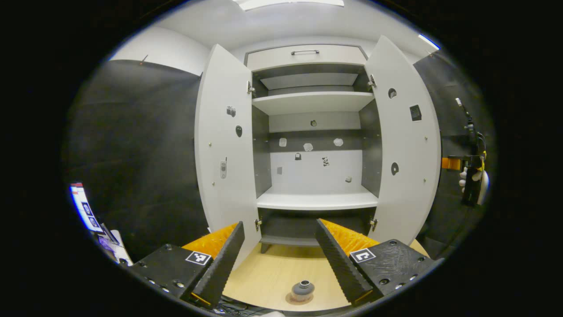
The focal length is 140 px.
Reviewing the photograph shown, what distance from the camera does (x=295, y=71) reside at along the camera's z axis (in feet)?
1.570

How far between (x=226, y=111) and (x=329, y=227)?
0.356m

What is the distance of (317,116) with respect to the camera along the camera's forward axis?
2.214 ft

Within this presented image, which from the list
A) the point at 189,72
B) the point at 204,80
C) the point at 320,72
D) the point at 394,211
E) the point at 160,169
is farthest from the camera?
the point at 189,72

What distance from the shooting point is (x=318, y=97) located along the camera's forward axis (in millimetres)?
467

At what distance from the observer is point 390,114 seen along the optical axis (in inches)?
11.75

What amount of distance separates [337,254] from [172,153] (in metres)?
1.020

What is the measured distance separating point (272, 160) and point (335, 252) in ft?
2.204

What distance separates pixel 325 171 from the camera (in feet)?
2.275

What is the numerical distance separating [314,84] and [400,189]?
643 mm

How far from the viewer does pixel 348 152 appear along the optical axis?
0.660 m

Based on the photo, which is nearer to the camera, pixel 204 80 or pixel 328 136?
pixel 204 80

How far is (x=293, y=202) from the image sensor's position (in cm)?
52.6

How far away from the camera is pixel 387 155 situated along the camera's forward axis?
34.7 centimetres

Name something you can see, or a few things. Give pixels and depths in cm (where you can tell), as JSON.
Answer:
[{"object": "bottle", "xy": [302, 289]}, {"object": "cabinet", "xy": [314, 132], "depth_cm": 68.6}, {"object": "wooden tabletop", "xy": [271, 275]}]

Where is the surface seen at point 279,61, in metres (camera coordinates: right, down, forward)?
(-0.009, -0.424, 0.422)

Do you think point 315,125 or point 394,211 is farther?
point 315,125

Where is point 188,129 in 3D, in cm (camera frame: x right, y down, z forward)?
(-66.8, -23.8, 84.5)
